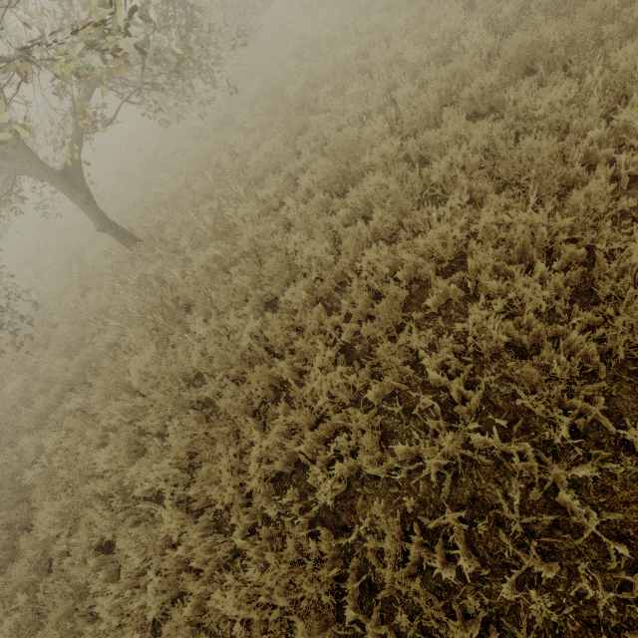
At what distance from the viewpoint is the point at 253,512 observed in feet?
12.5

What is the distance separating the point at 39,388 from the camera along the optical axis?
7.79 meters

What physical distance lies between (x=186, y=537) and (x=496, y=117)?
7631 mm

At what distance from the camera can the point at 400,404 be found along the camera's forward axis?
374 centimetres

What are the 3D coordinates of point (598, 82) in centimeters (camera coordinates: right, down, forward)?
(360, -305, 411)

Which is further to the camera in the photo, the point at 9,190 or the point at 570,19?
the point at 9,190

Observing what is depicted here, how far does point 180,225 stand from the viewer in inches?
317

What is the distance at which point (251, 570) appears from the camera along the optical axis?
3.09 meters

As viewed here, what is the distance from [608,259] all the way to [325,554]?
4343 millimetres

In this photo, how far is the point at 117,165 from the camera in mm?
15125

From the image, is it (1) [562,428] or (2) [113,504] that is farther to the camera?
(2) [113,504]

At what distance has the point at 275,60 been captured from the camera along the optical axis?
10.9 metres

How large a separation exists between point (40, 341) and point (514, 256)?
1274 centimetres

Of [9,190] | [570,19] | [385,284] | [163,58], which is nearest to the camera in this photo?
[385,284]

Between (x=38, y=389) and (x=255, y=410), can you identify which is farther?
(x=38, y=389)

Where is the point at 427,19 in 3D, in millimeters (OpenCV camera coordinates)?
(2232, -6181, 6582)

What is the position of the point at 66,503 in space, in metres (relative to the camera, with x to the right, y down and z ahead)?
(-3.81, 2.79, 4.81)

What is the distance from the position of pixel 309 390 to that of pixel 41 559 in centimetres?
563

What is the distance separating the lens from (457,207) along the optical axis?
4254mm

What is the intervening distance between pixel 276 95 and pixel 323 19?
3637mm

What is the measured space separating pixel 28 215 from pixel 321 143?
895 inches

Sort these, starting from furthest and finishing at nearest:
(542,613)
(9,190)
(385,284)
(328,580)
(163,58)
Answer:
1. (9,190)
2. (163,58)
3. (385,284)
4. (328,580)
5. (542,613)

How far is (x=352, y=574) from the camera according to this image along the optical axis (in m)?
3.10
